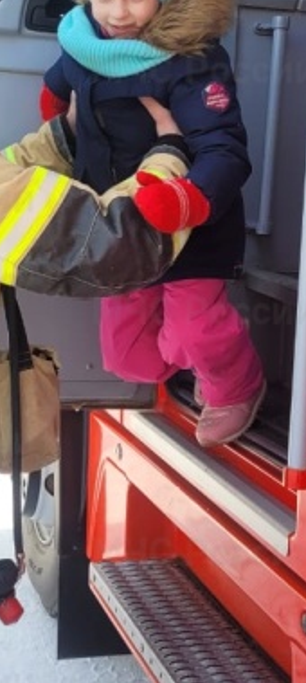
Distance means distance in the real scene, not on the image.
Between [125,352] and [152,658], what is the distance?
0.67m

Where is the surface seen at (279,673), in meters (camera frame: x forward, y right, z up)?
(2.34, 0.26, -0.67)

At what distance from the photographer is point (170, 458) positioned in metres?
2.61

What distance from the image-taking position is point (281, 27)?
107 inches

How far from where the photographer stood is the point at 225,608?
2676mm

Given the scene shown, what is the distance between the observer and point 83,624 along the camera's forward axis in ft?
11.4

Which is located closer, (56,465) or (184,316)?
(184,316)

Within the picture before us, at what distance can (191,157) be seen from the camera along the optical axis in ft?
7.32

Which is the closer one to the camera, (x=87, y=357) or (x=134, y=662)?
(x=87, y=357)

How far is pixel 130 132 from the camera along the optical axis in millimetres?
2364

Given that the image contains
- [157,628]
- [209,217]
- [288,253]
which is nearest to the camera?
[209,217]

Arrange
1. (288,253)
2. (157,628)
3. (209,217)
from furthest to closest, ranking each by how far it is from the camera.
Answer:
1. (288,253)
2. (157,628)
3. (209,217)

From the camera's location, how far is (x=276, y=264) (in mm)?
3032

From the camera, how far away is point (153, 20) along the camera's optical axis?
2244 mm

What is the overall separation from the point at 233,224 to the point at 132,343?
1.29ft

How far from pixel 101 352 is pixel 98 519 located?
0.67 meters

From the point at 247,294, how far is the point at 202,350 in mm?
666

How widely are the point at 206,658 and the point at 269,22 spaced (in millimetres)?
1513

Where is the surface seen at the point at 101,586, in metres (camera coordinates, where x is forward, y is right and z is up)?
(2.87, -0.13, -0.62)

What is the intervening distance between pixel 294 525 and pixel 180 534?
3.47ft

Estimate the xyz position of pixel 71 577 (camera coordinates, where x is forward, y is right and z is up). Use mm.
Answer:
(3473, -252, -718)

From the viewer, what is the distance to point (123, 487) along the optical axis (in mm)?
3004

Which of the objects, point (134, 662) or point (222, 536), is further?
point (134, 662)
